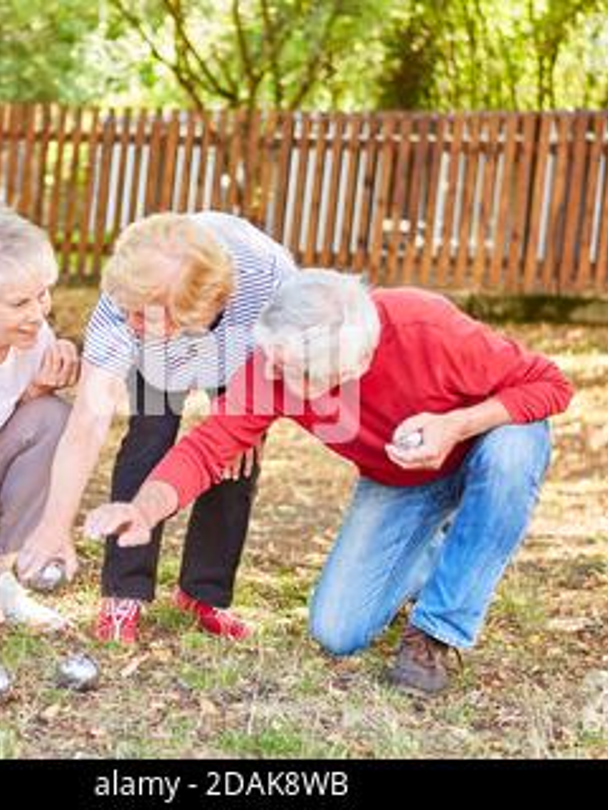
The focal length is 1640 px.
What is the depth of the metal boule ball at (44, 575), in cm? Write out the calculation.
Opposite edges: (28, 587), (61, 561)
Physical span ≈ 10.3 cm
Span in the image = sqrt((61 - 28)^2 + (587 - 561)^2) = 42 px
Depth = focal length * physical span / span in the image = 1640 * 10.3 / 42 = 402.2 cm
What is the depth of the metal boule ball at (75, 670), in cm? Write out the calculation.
Opposite edges: (56, 672), (99, 672)
Physical span ≈ 10.0 cm
Span in the image = 99 - 56 = 43 px
Depth = focal length * physical span / span in the image = 1640 * 10.0 / 43 = 381.4 cm
